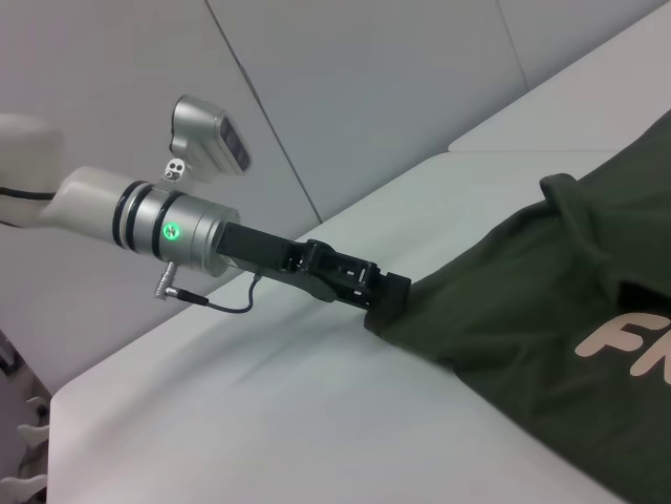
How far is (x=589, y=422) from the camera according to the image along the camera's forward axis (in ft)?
1.037

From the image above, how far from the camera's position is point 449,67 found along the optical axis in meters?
0.923

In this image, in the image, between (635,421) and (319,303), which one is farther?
(319,303)

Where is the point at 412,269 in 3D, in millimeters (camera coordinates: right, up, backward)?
(67, -15, -603)

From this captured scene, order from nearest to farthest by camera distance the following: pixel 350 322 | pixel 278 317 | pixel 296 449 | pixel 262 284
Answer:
pixel 296 449 → pixel 350 322 → pixel 278 317 → pixel 262 284

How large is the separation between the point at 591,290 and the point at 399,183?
0.473 m

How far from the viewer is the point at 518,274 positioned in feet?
1.577

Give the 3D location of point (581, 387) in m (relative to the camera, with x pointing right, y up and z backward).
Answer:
(0.127, -0.072, -0.340)

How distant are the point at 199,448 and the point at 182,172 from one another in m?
0.227

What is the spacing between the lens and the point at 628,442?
0.963 ft

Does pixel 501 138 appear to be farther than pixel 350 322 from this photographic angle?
Yes

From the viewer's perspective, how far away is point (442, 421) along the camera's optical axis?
1.262 feet

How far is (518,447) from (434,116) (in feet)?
2.189

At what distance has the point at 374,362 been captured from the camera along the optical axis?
485 mm

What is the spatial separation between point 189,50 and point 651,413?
65.7 cm

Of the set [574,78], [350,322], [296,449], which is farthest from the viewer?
[574,78]

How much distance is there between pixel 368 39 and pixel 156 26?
27.7 centimetres

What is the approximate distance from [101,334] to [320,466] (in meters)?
0.485

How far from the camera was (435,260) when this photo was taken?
59.5 centimetres

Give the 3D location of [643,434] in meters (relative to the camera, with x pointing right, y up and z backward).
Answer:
(0.138, -0.083, -0.294)

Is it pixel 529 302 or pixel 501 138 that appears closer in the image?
pixel 529 302

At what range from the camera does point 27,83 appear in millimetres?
710

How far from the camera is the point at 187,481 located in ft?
1.524
